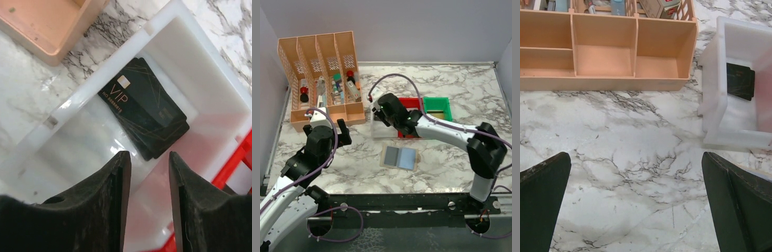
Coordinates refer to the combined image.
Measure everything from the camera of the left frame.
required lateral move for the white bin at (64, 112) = left
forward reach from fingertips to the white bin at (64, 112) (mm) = 13
